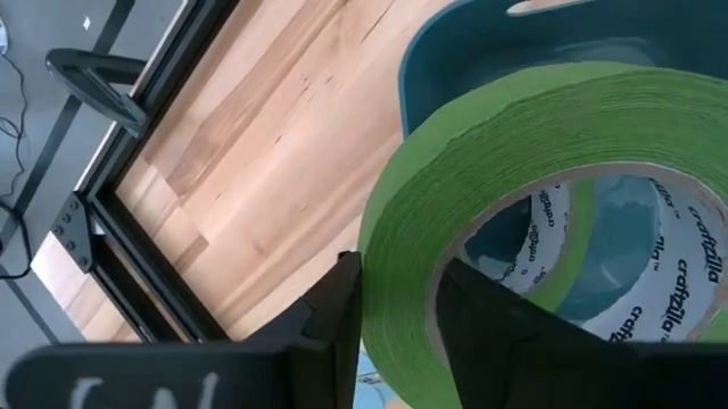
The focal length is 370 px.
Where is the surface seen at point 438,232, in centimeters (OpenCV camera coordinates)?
(1.7, 0.6, 8.8)

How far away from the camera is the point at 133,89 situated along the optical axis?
0.30 m

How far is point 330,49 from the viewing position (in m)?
0.26

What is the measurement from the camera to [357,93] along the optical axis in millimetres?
259

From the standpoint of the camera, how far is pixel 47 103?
64.58 inches

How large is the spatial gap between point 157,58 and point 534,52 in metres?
0.28

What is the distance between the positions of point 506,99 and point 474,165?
0.01m

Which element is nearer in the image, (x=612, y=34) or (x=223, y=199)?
(x=612, y=34)

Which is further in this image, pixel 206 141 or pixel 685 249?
pixel 206 141

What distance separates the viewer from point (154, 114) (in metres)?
0.31

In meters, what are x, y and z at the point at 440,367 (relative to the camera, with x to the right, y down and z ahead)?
(0.021, 0.046, 0.105)

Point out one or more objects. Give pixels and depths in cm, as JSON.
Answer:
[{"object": "green tape roll", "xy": [535, 125], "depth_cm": 7.7}]

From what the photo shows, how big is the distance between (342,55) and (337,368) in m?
0.24

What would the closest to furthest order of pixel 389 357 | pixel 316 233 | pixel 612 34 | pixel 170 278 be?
pixel 389 357 < pixel 612 34 < pixel 316 233 < pixel 170 278

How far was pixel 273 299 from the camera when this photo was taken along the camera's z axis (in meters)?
0.32

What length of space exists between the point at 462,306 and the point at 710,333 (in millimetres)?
81

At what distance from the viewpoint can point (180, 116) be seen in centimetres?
31.7

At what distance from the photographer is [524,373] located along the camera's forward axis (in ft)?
0.19
